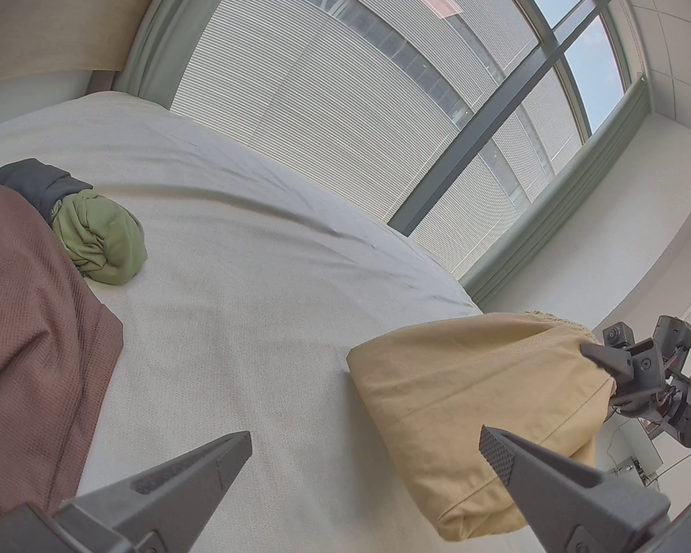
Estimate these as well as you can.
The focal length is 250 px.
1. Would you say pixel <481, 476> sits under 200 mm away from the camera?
Yes.
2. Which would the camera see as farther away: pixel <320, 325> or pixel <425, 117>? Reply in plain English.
Of pixel <320, 325> and pixel <425, 117>, the one with the larger depth is pixel <425, 117>.
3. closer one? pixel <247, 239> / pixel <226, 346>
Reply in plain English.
Between pixel <247, 239> and pixel <226, 346>, the one closer to the camera is pixel <226, 346>.
